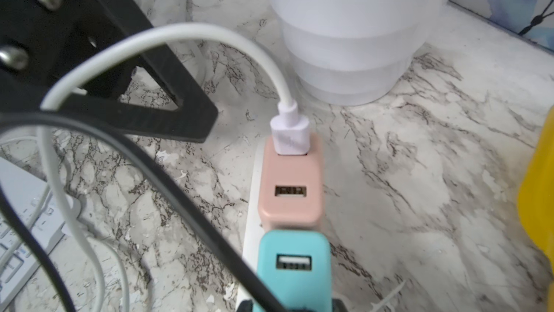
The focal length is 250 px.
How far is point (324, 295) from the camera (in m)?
0.08
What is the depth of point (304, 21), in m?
0.14
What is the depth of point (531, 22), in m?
0.24
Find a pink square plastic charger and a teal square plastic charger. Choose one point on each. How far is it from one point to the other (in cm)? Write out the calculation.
Pink square plastic charger: pixel (290, 192), depth ≈ 10.0 cm
Teal square plastic charger: pixel (292, 273), depth ≈ 8.0 cm
Offset across the image ≈ 2.3 cm
Depth offset = 10.0 − 8.0 = 2.0 cm
Straight-line distance = √(offset across the image² + depth offset²) = √(2.3² + 2.0²) = 3.0 cm
